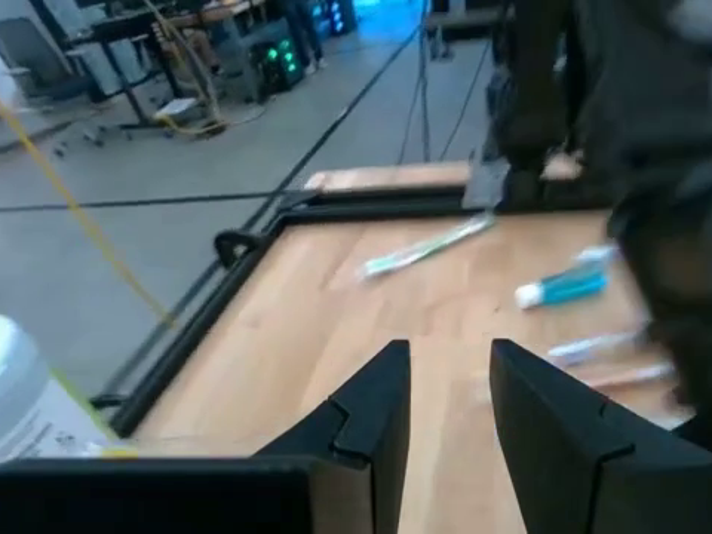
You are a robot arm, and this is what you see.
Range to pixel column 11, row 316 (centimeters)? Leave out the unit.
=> 244.6
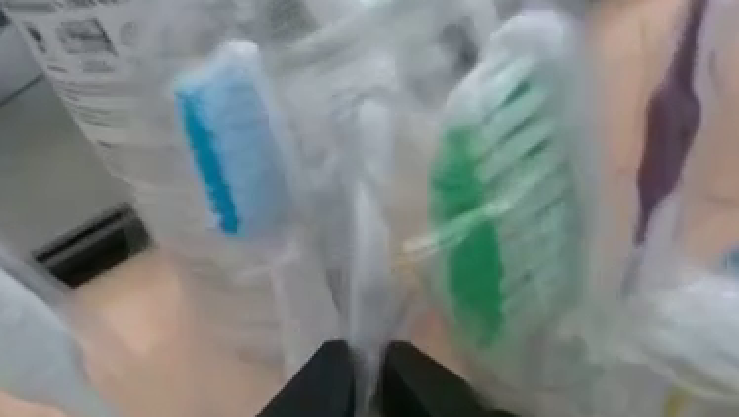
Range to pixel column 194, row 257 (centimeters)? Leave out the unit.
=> 21.6
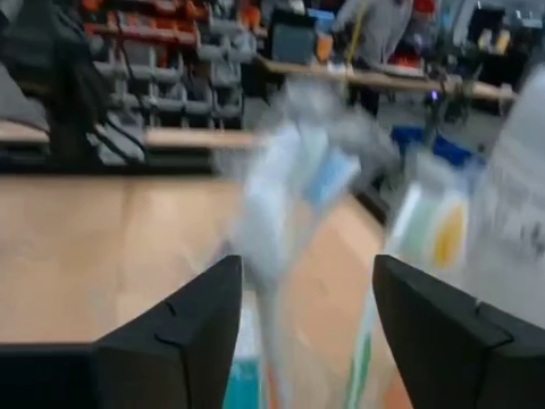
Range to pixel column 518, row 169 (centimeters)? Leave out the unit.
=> 15.3
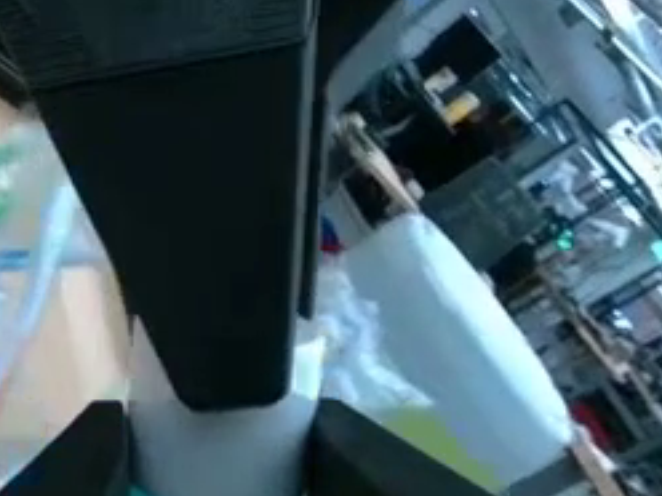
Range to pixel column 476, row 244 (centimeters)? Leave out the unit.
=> 443.8
